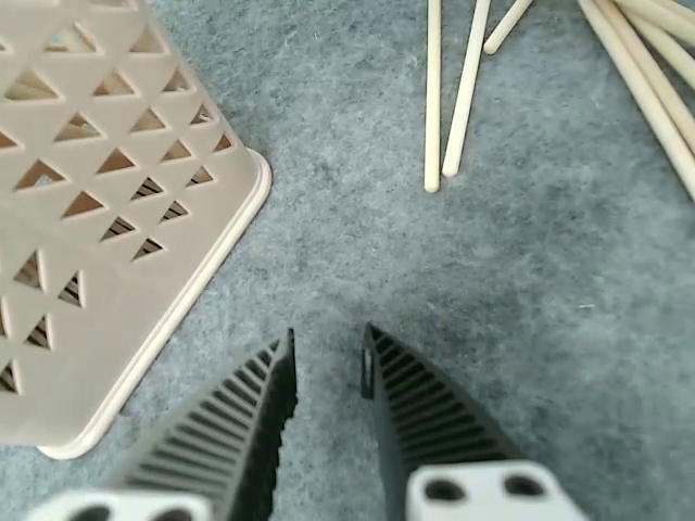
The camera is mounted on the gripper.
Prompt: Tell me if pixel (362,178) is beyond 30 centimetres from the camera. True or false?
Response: False

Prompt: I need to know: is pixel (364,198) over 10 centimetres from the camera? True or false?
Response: True

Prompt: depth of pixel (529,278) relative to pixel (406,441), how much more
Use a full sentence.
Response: How much farther pixel (529,278) is than pixel (406,441) from the camera: 6.7 centimetres.

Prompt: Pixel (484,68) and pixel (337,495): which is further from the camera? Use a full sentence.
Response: As for pixel (484,68) and pixel (337,495), the farther away is pixel (484,68).

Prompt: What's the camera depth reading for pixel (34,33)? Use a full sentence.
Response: From the lens, pixel (34,33) is about 10.6 centimetres away.

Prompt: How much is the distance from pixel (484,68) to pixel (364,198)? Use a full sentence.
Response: The segment joining pixel (484,68) and pixel (364,198) has a length of 6.9 centimetres.

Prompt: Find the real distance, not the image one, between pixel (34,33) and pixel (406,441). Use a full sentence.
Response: The direct distance between pixel (34,33) and pixel (406,441) works out to 11.5 centimetres.

